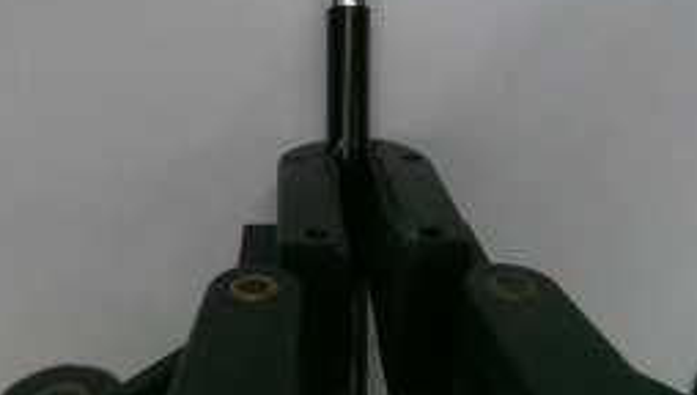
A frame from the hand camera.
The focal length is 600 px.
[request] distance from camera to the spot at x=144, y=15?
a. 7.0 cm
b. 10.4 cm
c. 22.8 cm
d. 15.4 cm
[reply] b
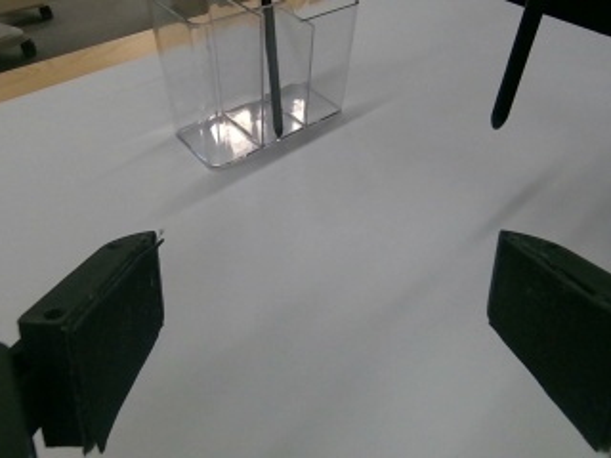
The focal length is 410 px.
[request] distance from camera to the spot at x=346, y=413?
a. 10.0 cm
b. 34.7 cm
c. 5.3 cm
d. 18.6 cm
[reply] d
